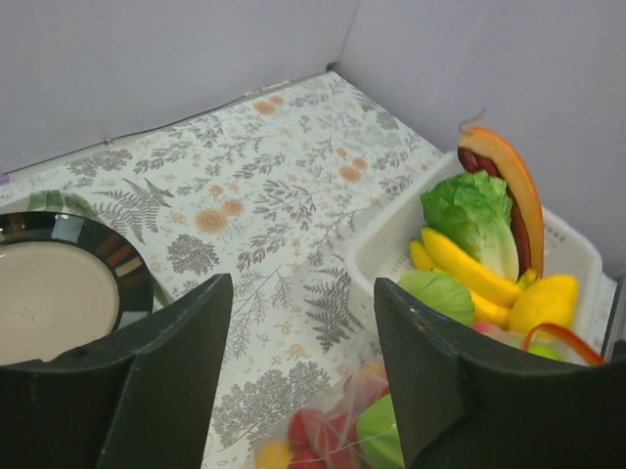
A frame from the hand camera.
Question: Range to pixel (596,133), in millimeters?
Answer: Approx. 645 millimeters

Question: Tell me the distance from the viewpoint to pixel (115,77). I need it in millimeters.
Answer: Approx. 495 millimeters

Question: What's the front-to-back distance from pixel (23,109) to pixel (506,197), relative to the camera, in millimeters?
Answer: Approx. 99 millimeters

